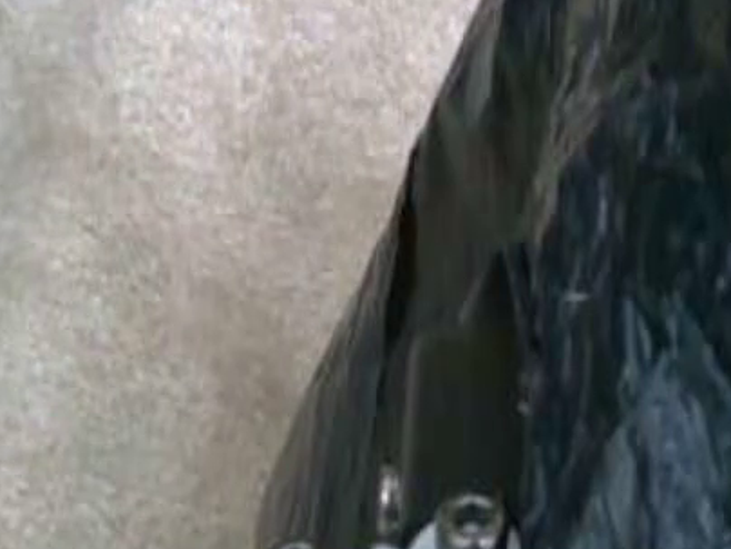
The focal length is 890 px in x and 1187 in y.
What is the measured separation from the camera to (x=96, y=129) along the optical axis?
16.64 inches

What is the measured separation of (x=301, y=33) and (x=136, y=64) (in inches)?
3.63

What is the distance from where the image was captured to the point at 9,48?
421 mm

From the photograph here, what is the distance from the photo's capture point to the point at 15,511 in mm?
355

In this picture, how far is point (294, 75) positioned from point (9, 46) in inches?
5.35

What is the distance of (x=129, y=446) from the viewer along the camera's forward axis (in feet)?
1.244

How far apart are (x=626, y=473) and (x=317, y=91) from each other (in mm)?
414

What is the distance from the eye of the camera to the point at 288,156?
0.461 meters

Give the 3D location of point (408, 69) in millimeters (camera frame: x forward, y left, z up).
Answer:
(512, -26, 88)

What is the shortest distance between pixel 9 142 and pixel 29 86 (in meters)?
0.024

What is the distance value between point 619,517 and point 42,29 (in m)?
0.402

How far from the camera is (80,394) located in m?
0.379

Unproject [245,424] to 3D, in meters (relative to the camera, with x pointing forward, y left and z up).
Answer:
(0.402, 0.052, -0.050)

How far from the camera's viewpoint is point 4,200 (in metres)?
0.395

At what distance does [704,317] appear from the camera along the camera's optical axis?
80 mm

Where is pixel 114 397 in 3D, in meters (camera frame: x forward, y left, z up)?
(0.384, 0.103, -0.039)

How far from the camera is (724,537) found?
77 mm
